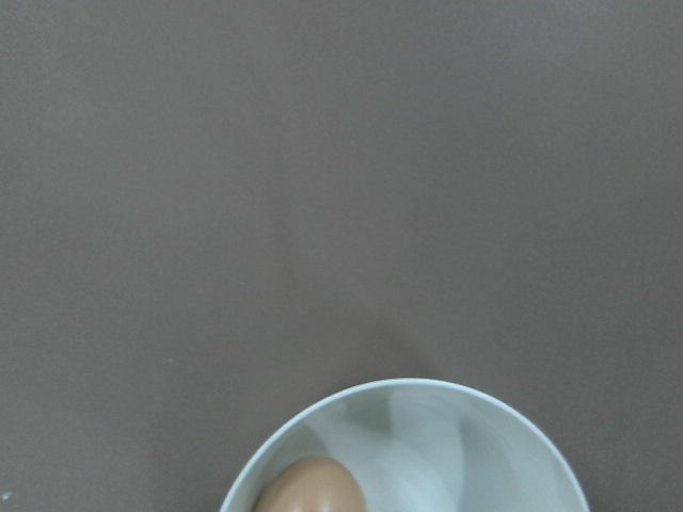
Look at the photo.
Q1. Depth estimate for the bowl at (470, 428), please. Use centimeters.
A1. 19.2

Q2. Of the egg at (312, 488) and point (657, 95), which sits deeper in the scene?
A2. point (657, 95)

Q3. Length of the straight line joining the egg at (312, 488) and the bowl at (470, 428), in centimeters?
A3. 6.5

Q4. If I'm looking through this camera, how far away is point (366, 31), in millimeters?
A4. 207

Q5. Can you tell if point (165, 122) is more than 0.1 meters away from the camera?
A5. Yes

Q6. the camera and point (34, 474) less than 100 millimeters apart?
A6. No

